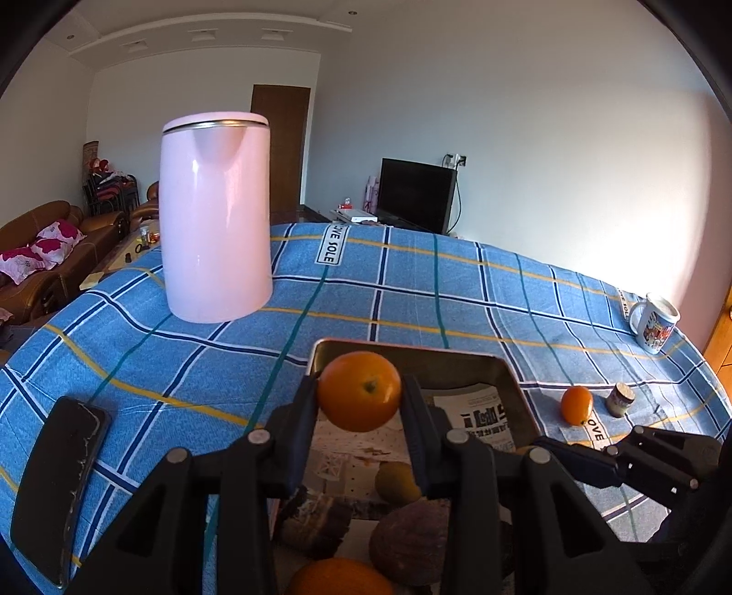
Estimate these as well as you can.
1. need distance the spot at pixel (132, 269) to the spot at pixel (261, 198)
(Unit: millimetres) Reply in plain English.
About 211 millimeters, straight-line.
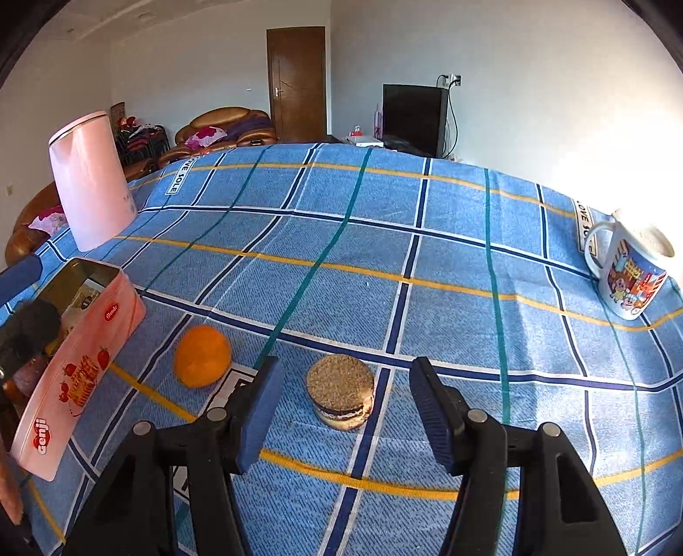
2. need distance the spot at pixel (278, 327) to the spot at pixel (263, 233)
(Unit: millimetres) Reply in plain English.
About 135 millimeters, straight-line.
